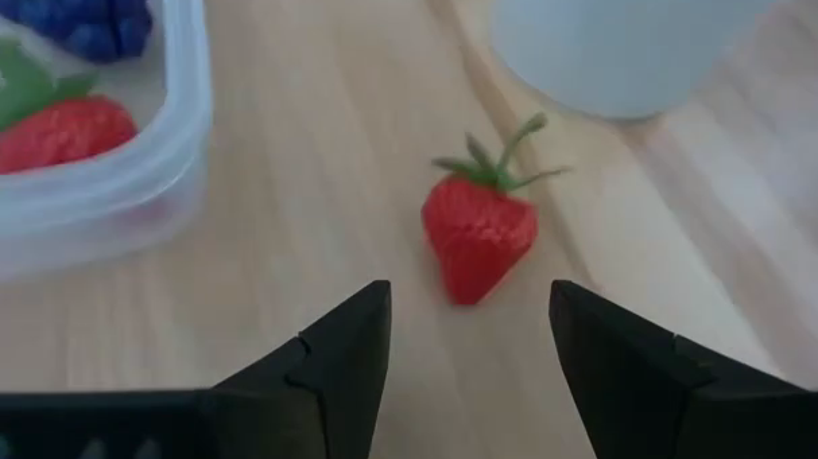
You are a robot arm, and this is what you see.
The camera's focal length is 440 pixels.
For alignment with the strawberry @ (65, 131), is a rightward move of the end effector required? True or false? False
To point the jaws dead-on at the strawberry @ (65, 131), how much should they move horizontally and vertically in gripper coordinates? 10.1 cm left; 4.2 cm up.
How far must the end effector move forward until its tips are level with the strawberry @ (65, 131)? Approx. 1.1 cm.
